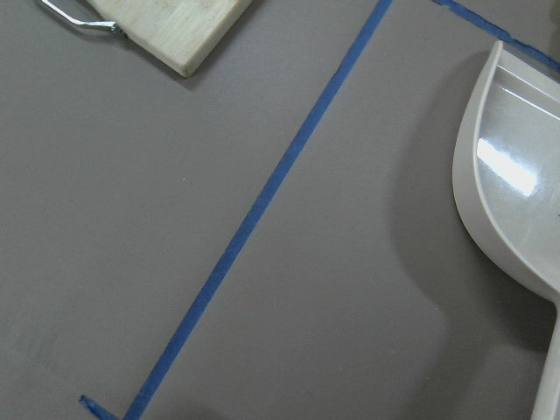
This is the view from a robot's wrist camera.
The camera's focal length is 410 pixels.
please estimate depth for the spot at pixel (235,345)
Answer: roughly 29.1 cm
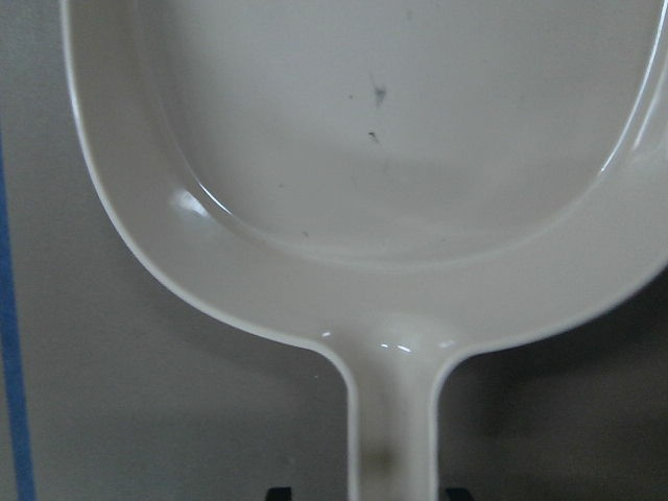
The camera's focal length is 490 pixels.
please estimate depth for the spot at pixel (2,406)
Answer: roughly 23.9 cm
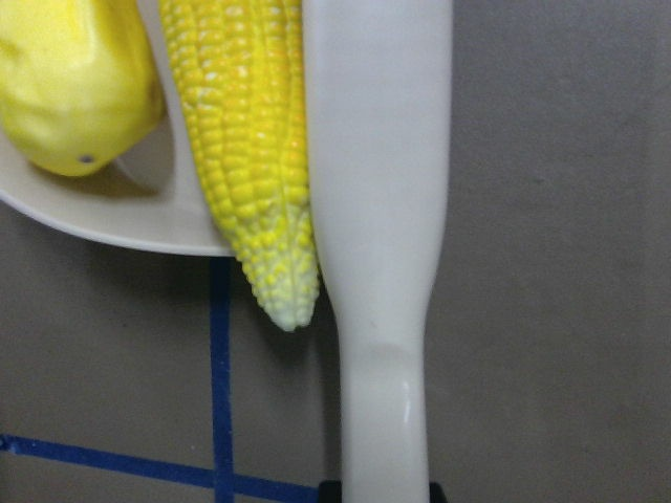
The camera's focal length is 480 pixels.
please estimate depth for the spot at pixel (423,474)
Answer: roughly 12.8 cm
